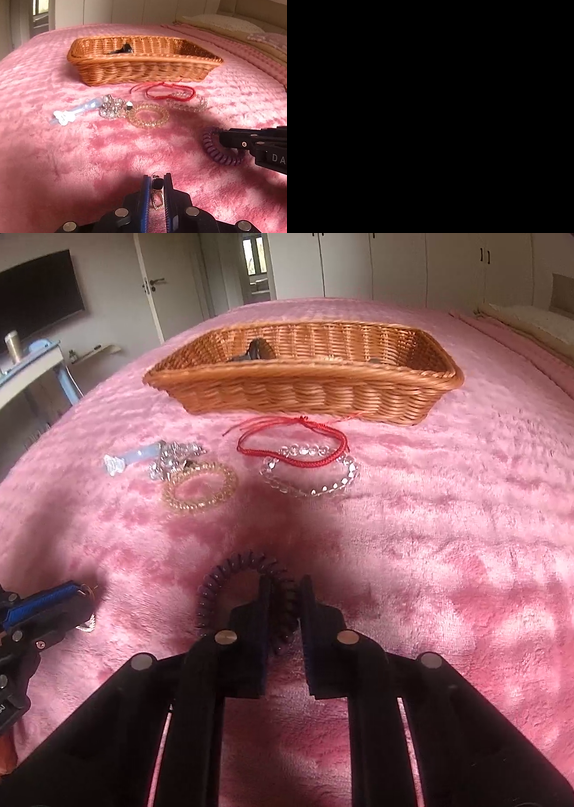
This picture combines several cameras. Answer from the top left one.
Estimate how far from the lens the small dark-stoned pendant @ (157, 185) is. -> Estimated at 4.3 in.
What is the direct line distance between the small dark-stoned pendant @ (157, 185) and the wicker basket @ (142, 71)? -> 8.3 in or so.
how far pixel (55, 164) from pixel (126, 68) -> They're about 7.1 in apart.
